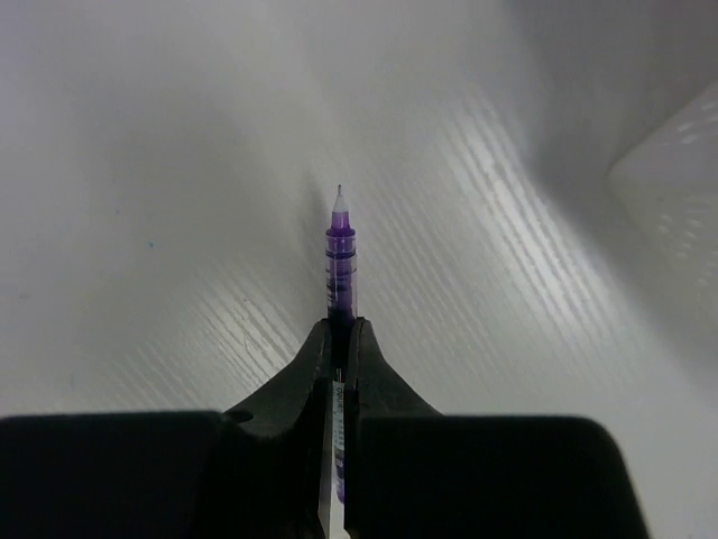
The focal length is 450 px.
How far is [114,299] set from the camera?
163 millimetres

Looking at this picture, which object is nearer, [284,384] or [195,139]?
[284,384]

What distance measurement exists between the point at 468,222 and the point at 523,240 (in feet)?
0.069

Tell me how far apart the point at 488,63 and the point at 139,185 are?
4.94 inches

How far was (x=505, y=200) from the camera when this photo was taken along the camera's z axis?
0.508 ft

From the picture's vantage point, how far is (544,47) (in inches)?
5.63

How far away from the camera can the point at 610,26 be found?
142 millimetres

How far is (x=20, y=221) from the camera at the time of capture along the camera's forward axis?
15.7cm

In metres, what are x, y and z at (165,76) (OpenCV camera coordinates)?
(-0.065, -0.065, 0.145)

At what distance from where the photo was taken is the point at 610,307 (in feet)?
0.537

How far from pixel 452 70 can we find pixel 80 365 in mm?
174

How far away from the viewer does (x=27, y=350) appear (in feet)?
0.553

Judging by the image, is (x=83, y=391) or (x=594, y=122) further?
(x=83, y=391)

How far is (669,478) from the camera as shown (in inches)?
7.12

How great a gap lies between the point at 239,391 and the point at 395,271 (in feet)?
0.251

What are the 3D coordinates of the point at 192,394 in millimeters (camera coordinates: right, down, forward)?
(-66, 48, 173)

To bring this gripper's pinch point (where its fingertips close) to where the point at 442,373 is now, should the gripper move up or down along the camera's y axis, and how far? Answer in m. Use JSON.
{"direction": "down", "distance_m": 0.019}

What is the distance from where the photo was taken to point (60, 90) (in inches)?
5.77

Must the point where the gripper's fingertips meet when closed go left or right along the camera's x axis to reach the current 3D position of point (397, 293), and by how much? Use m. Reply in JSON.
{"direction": "right", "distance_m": 0.019}

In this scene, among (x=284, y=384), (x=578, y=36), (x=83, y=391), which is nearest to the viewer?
(x=284, y=384)

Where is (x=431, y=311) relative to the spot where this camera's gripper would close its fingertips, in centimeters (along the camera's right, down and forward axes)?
(3.1, -0.5, 1.5)

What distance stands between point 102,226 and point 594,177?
6.85 inches

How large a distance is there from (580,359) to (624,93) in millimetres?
96

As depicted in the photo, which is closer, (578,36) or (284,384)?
(284,384)

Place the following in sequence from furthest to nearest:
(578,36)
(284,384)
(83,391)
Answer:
(83,391)
(578,36)
(284,384)

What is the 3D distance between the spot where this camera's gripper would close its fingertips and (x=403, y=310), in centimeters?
2.6

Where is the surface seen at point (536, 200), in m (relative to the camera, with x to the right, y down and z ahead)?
(0.061, -0.025, 0.155)
